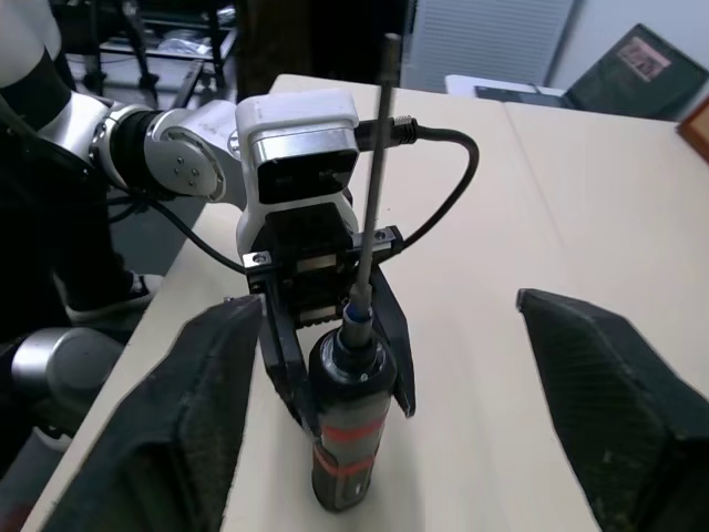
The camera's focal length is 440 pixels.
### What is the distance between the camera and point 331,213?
20.8 cm

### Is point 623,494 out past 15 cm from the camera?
nope

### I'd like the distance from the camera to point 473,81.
101.8 cm

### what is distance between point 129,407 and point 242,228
16.5 cm

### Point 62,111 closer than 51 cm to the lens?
yep

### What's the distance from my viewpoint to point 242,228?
22.0 cm

